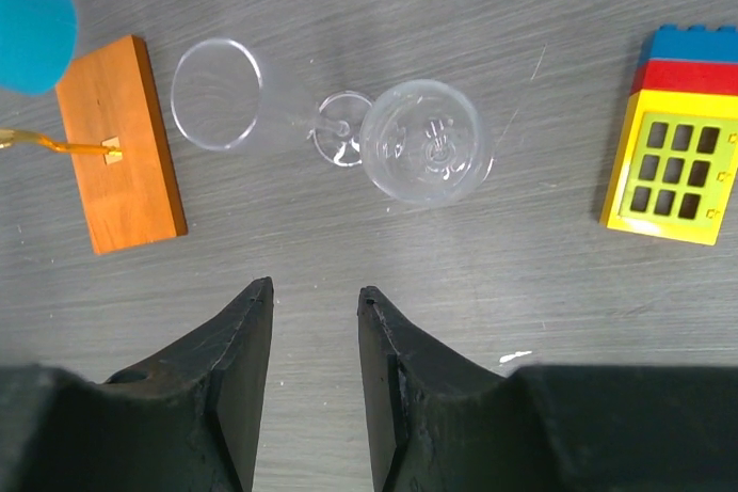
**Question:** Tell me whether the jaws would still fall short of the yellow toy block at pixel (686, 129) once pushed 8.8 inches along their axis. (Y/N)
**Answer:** N

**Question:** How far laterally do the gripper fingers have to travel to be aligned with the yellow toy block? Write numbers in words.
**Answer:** Ten inches to the right

